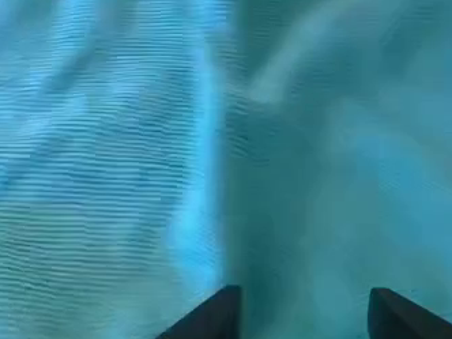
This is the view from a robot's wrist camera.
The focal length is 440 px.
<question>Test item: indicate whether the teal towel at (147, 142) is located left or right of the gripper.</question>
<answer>left</answer>
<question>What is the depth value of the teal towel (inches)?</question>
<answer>6</answer>
